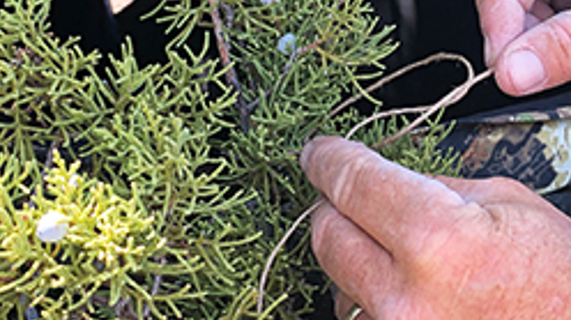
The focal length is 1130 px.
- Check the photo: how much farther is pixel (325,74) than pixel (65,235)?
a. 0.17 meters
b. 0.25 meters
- a. 0.17 meters
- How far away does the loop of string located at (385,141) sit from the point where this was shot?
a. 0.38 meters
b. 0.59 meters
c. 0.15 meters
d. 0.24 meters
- b. 0.59 meters
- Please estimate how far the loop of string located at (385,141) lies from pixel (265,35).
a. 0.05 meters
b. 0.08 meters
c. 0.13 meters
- b. 0.08 meters
